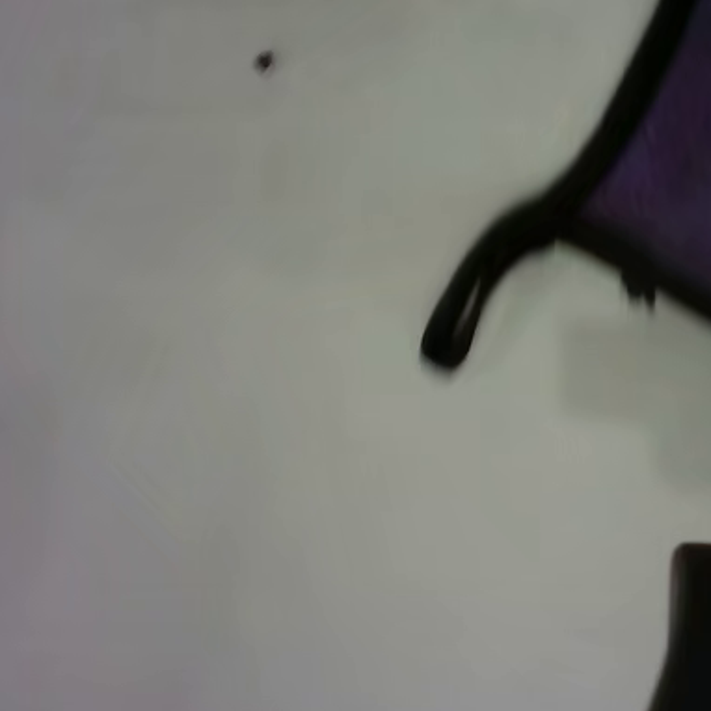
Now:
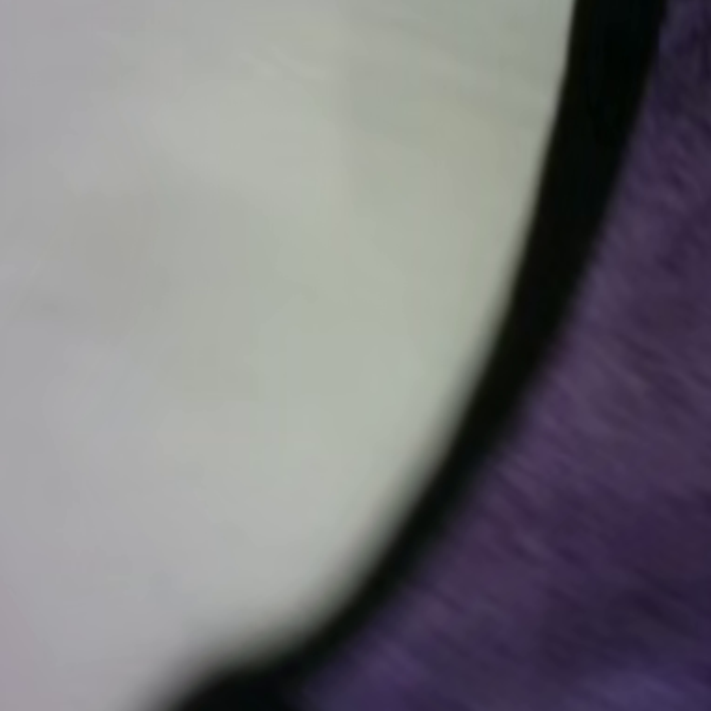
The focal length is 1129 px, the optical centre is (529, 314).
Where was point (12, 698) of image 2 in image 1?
[575, 52]
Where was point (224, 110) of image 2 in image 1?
out of view
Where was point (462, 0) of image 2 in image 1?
out of view
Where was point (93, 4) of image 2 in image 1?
out of view
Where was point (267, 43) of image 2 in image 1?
out of view
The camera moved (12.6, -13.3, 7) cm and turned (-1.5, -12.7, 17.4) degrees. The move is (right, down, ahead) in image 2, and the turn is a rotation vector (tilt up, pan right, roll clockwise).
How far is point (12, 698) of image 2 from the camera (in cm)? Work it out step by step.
In image 1: (575, 52)
Lens distortion: small
Without the rotation = (575, 52) rotated by (1.5, 12.7, -17.4) degrees = (740, -27)
Shift in x = 740 - 12 = 728 px
Pixels from centre = 740 - 529 = 211 px
Depth = (focal length * move right - pixels from centre * move ahead) / shift = (1129 * 12.6 - 211 * 7) / 728 = (14225.4 - 1477) / 728 = 12748.4 / 728 = 17.5 cm
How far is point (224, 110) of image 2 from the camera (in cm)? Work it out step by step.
In image 1: out of view, so can't triangulate
Depth ≈ 13.9 cm
